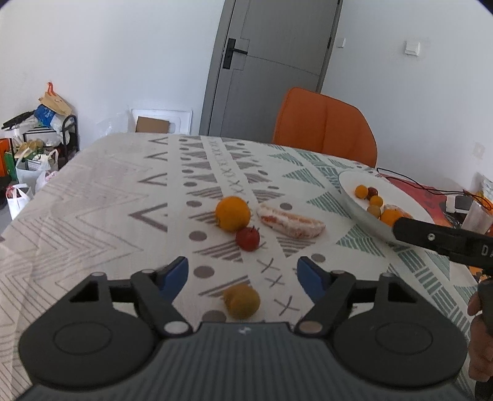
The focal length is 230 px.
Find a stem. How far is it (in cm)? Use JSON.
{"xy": [252, 229], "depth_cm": 22.6}
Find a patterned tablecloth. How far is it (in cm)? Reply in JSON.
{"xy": [102, 191], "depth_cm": 24.9}
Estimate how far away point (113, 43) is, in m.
1.090
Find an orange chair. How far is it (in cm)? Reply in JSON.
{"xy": [324, 126], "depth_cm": 81.4}
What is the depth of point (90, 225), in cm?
19.8
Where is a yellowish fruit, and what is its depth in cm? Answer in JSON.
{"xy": [242, 301], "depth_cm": 15.6}
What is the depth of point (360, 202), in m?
0.368
